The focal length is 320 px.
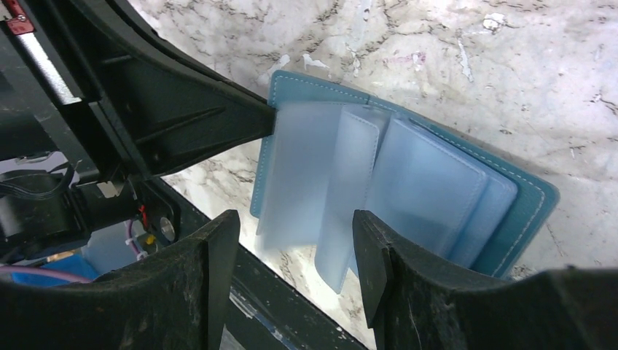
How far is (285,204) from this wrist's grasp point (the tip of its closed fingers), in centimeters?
2.3

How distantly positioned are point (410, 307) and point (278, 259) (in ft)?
0.674

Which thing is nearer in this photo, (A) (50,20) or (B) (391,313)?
(B) (391,313)

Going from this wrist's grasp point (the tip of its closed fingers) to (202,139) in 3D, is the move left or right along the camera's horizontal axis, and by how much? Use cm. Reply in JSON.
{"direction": "left", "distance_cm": 5.4}

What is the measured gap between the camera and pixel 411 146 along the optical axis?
0.140m

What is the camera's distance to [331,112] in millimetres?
156

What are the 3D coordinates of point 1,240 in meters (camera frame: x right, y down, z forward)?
(-0.286, 0.058, 0.288)

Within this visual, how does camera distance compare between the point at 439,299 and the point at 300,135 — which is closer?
the point at 439,299

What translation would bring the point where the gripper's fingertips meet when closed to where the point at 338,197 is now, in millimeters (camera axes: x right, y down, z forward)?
(20, -8, 9)

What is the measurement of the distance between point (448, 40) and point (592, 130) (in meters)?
0.068

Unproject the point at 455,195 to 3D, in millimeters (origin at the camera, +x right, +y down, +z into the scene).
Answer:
(60, 7, 132)

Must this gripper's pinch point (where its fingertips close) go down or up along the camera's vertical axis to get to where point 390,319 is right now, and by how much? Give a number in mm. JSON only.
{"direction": "down", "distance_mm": 21}

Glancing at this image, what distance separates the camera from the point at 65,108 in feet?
0.443

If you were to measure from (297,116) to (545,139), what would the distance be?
10.8 cm

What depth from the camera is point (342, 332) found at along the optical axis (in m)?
0.240

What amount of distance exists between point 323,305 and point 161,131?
171 mm

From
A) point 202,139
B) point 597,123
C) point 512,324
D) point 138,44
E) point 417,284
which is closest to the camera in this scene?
point 512,324

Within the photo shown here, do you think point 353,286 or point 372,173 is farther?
point 353,286

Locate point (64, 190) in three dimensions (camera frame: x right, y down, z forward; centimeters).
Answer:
(-26.5, 1.5, 33.5)

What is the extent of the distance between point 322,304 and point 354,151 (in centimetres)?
14.9

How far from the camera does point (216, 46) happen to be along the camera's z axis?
243 mm

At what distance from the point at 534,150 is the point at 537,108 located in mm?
18

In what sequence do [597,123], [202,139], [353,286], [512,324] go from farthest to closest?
1. [353,286]
2. [202,139]
3. [597,123]
4. [512,324]

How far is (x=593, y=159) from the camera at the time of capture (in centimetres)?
12.2

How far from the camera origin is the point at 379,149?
0.148m

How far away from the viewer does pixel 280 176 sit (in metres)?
0.165

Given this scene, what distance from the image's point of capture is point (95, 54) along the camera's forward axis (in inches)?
5.43
